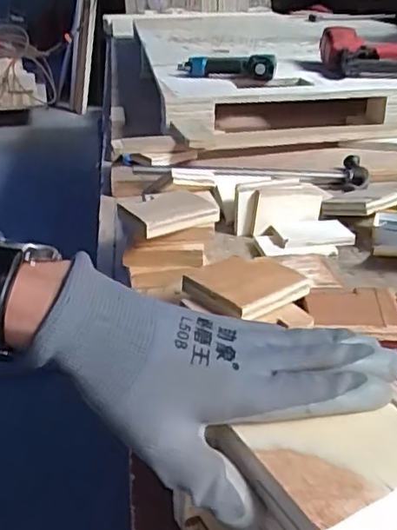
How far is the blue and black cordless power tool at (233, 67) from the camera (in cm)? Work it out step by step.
Edges: (177, 67), (276, 67)
Real size across the line of sight: about 19.8 cm
Size in the image = 276 - 177 = 99 px
Focal length: about 590 px
Depth = focal length * real size / size in the image = 590 * 19.8 / 99 = 118.0 cm
